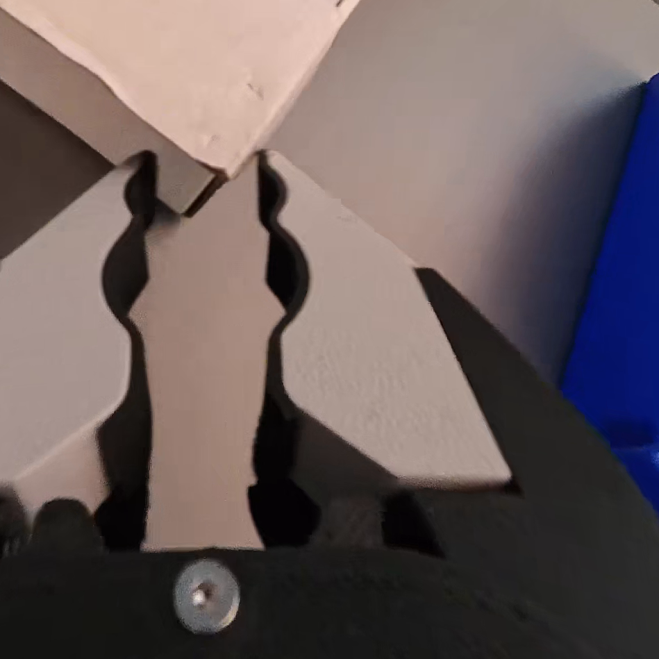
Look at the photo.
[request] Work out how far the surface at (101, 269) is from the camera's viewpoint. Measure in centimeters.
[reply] Maybe 8.9 cm.
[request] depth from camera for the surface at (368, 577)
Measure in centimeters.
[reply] It's roughly 5.9 cm from the lens.
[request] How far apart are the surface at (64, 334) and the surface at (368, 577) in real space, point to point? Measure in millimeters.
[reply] Straight line: 50 mm.
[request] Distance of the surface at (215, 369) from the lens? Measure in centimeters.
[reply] I'd say 19.8 cm.
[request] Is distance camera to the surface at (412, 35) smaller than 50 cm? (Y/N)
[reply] Y
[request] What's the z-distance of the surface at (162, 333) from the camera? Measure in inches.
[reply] That's 7.5 in.
